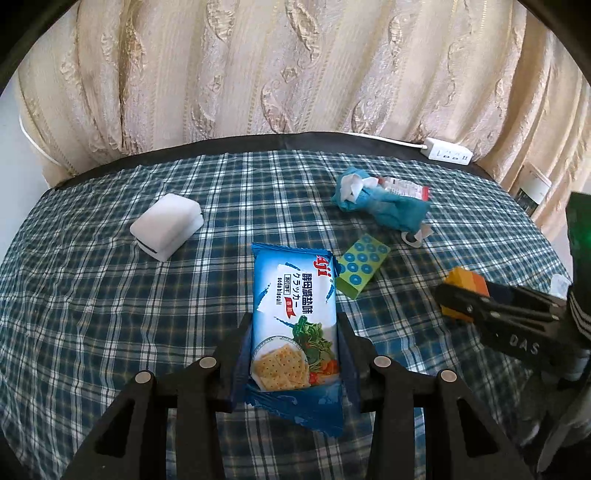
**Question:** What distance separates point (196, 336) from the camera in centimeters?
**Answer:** 14.3 cm

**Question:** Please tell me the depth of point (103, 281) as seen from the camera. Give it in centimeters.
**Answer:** 15.8 cm

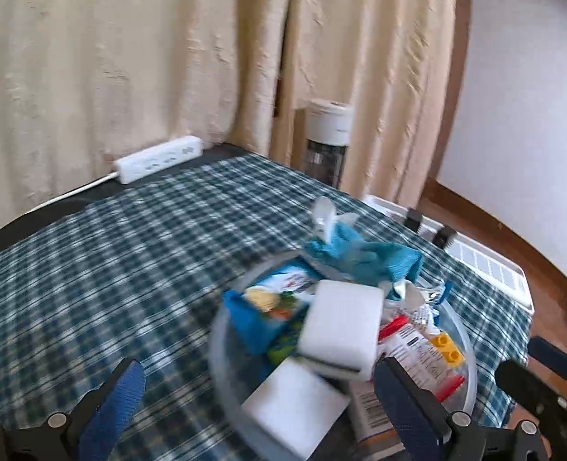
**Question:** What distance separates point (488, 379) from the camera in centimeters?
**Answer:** 19.3 cm

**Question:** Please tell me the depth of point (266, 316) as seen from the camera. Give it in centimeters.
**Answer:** 19.5 cm

